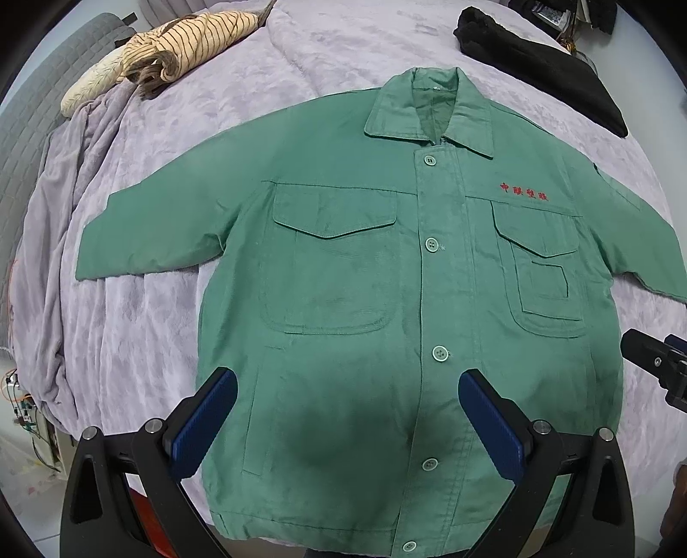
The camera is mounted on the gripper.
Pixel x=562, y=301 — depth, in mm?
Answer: 226 mm
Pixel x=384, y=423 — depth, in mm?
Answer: 211 mm
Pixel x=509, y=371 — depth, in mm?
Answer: 202 mm
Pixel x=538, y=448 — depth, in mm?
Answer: 53 mm
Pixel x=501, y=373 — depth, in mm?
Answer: 203 mm
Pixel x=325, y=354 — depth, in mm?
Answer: 233 mm
